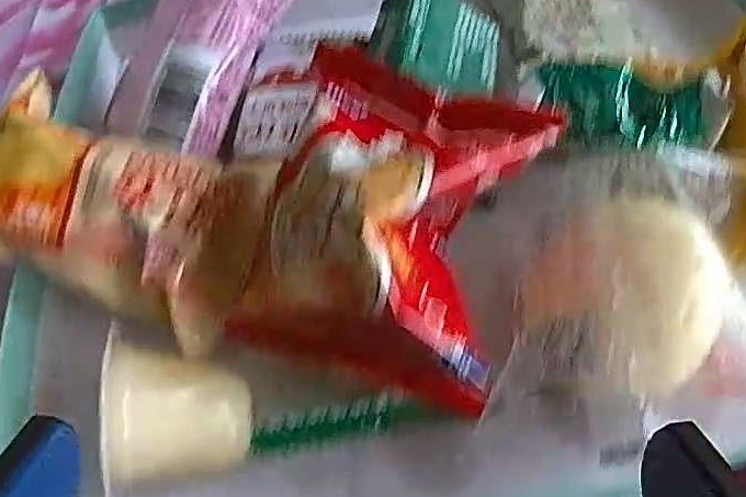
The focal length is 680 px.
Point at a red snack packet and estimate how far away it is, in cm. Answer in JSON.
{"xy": [347, 280], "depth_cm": 14.1}
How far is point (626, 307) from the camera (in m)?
0.14
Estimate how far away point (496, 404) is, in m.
0.15
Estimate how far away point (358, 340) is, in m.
0.15
